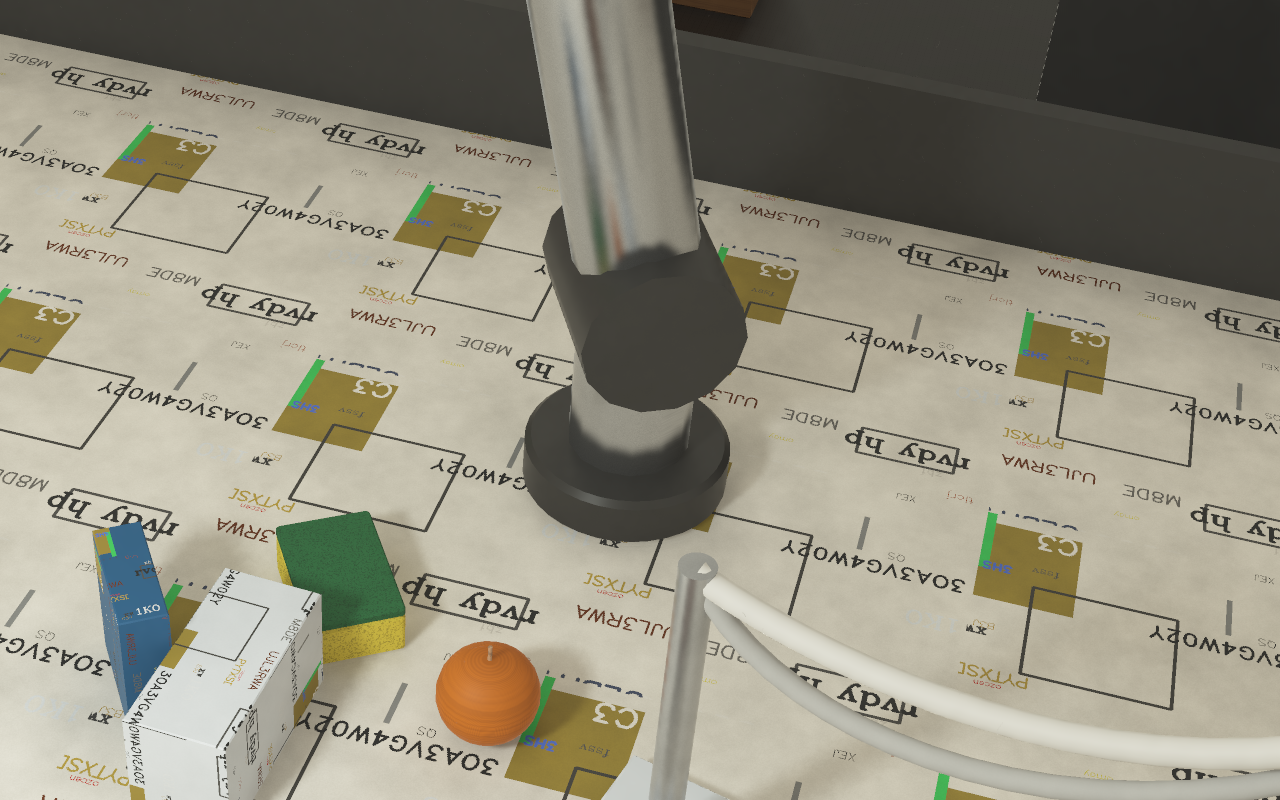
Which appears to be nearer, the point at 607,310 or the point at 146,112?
the point at 607,310

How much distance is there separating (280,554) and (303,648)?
11.1 centimetres

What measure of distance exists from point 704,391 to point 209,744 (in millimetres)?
374

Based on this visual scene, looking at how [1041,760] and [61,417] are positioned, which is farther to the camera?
[61,417]

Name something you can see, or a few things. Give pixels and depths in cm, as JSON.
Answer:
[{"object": "sponge", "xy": [345, 583], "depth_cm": 122.3}]

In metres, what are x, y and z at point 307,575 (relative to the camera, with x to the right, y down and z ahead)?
(-0.197, 0.104, 1.225)

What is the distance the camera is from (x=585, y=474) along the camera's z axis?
51.76 inches

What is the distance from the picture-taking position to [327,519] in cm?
126.4

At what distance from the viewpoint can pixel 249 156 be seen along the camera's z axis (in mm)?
1631

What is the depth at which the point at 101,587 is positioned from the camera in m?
1.167

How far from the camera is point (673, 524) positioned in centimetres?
131.6

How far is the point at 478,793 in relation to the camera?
115.2 cm

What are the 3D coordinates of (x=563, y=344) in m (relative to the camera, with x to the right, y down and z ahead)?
(-0.055, -0.040, 1.475)

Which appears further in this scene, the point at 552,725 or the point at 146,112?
the point at 146,112

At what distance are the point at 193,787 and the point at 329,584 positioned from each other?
6.54 inches

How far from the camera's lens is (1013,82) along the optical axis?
3.086m

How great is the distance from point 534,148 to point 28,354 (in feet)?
1.491

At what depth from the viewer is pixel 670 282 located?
3.947 ft
